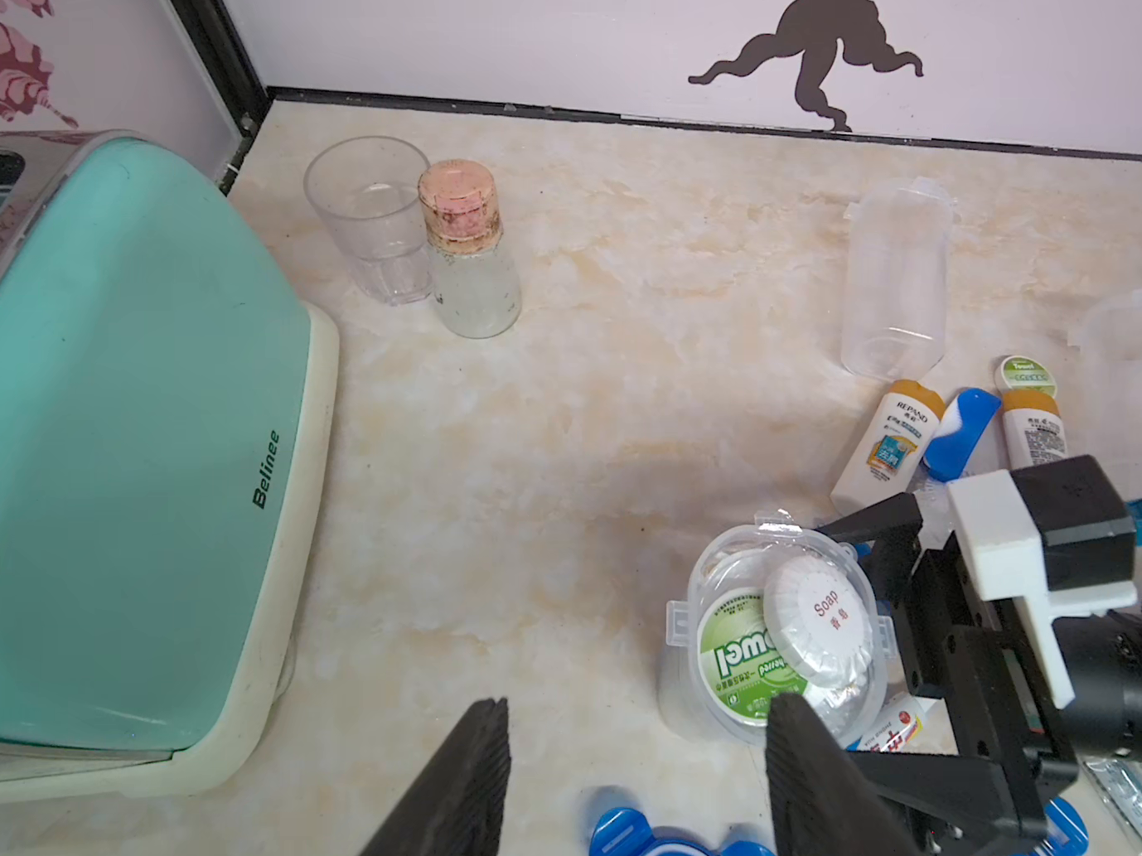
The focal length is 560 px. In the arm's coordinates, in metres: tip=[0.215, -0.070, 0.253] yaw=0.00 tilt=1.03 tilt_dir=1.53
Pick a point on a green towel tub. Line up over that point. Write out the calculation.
Green towel tub: at (737, 658)
Going straight down, the gripper lands at: (598, 771)
Offset right in the picture ≈ 0.048 m
Offset up in the picture ≈ 0.031 m
Picture right, in the arm's axes = (cos(yaw), sin(yaw)) = (cos(0.00), sin(0.00)) = (1.000, 0.000)
Picture up, in the arm's axes = (-sin(yaw), cos(yaw)) = (0.000, 1.000)
Move = offset right · picture right + offset up · picture up = 0.048 · (1.000, 0.000) + 0.031 · (0.000, 1.000) = (0.048, 0.031) m
New position = tip + move = (0.215, -0.070) + (0.048, 0.031) = (0.263, -0.039) m
Distance to move = √(0.048² + 0.031²) = 0.057 m
Lined up before moving (within 0.02 m)? 0.057 ≥ 0.02, so no
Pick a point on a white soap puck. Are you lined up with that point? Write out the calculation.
White soap puck: at (820, 615)
Going straight down, the gripper lands at: (598, 771)
Offset right in the picture ≈ 0.079 m
Offset up in the picture ≈ 0.044 m
Picture right, in the arm's axes = (cos(yaw), sin(yaw)) = (cos(0.00), sin(0.00)) = (1.000, 0.000)
Picture up, in the arm's axes = (-sin(yaw), cos(yaw)) = (0.000, 1.000)
Move = offset right · picture right + offset up · picture up = 0.079 · (1.000, 0.000) + 0.044 · (0.000, 1.000) = (0.079, 0.044) m
New position = tip + move = (0.215, -0.070) + (0.079, 0.044) = (0.294, -0.026) m
Distance to move = √(0.079² + 0.044²) = 0.090 m
Lined up (within 0.02 m)? 0.090 ≥ 0.02, so no
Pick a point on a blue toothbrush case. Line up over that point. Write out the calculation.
Blue toothbrush case: at (965, 430)
Going straight down, the gripper lands at: (598, 771)
Offset right in the picture ≈ 0.270 m
Offset up in the picture ≈ 0.208 m
Picture right, in the arm's axes = (cos(yaw), sin(yaw)) = (cos(0.00), sin(0.00)) = (1.000, 0.000)
Picture up, in the arm's axes = (-sin(yaw), cos(yaw)) = (0.000, 1.000)
Move = offset right · picture right + offset up · picture up = 0.270 · (1.000, 0.000) + 0.208 · (0.000, 1.000) = (0.270, 0.208) m
New position = tip + move = (0.215, -0.070) + (0.270, 0.208) = (0.485, 0.138) m
Distance to move = √(0.270² + 0.208²) = 0.341 m
Lined up before moving (within 0.02 m)? 0.341 ≥ 0.02, so no
